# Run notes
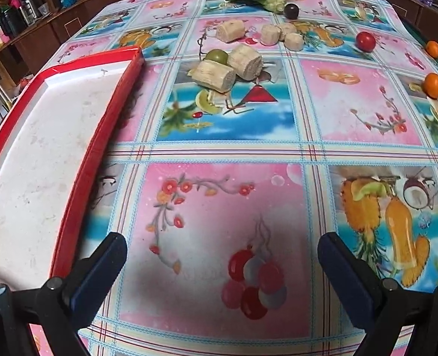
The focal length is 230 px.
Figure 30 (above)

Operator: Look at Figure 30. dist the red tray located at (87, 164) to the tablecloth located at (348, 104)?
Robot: ~24cm
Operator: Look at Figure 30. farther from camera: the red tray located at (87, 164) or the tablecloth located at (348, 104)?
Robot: the tablecloth
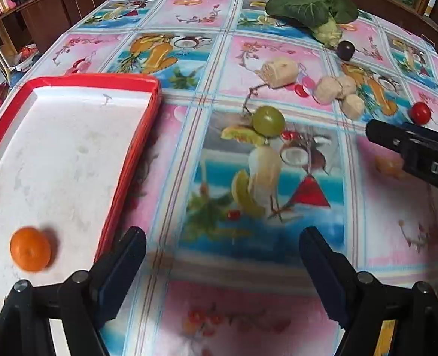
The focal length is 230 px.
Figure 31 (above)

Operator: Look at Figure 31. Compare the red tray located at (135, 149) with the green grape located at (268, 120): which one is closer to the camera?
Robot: the red tray
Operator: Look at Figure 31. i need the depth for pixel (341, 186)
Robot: ~17cm
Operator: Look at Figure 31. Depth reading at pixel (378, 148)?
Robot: ~19cm
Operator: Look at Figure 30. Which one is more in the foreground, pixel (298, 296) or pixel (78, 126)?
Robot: pixel (298, 296)
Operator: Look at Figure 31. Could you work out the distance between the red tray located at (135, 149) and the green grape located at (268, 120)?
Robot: ~10cm
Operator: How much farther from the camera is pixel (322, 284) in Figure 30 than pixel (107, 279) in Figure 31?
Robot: 5cm
